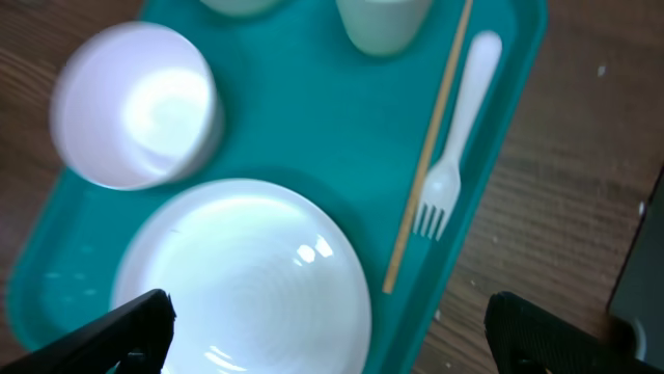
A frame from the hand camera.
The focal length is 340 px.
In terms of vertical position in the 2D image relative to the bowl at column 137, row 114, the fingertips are further down.
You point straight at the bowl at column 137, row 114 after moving 160 millimetres left and 9 millimetres up.
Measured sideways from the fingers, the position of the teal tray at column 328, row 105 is 2 millimetres left.
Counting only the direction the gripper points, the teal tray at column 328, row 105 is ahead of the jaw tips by 197 millimetres.
